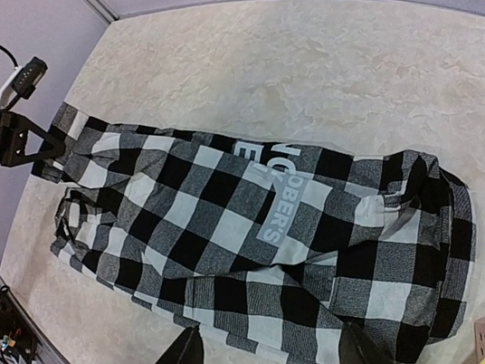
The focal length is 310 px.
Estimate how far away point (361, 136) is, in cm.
34.3
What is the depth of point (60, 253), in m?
0.428
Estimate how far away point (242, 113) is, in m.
0.411
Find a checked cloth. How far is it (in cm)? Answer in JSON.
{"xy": [267, 244], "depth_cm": 30.6}
